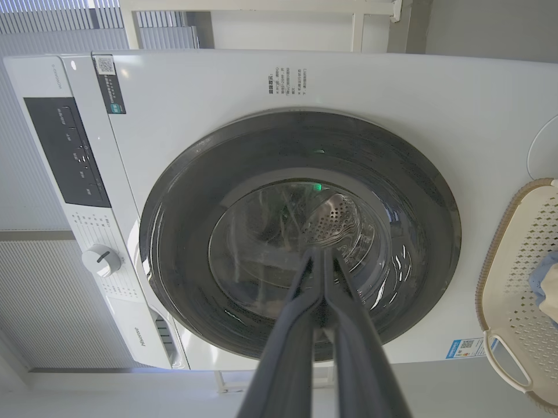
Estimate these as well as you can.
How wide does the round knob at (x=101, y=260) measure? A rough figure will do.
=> Approximately 5 cm.
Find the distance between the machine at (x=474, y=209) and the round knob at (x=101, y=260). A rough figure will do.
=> They're about 58 cm apart.
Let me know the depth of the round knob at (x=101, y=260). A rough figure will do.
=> Close to 43 cm.
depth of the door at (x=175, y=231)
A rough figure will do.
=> The door at (x=175, y=231) sits about 39 cm away.
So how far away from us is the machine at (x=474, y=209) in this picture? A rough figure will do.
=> I'd say 44 cm.
